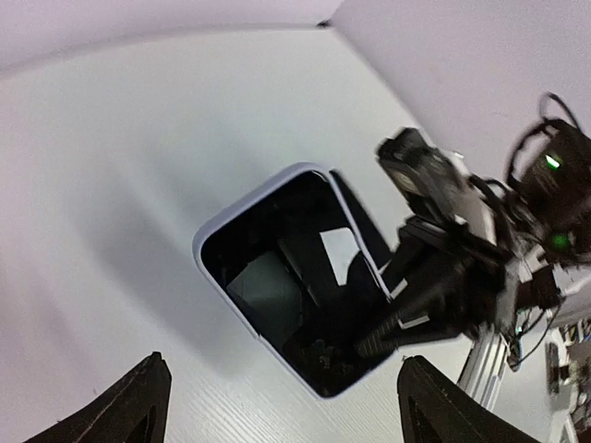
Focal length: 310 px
I need to know which is nearer the camera, point <113, 95> or point <383, 65>. Reply in plain English. -> Should be point <113, 95>.
Please tell me the depth of point <324, 335> as seen from the camera. Reply in plain English. -> 17.4 centimeters.
Tell me the distance from the camera to point <325, 323>. Reply in plain English. -> I'd estimate 17.4 centimeters.
camera to point <150, 44> distance pls
Reply in plain English. -> Point <150, 44> sits about 39.1 centimeters away.
Judging from the image, how far is point <113, 95> from point <324, 335>? Reply in plain English. -> Best guess: 35.3 centimeters.
Estimate the distance between the camera and point <280, 44>. Reply in plain English. -> Roughly 55.0 centimeters.
Could you tell me how far apart point <206, 291> and point <150, 44> really are? Reply in plain English. -> Just about 36.5 centimeters.
I want to know how far point <206, 291> is from the camera. Reply in plain English. -> It's roughly 28.8 centimeters from the lens.
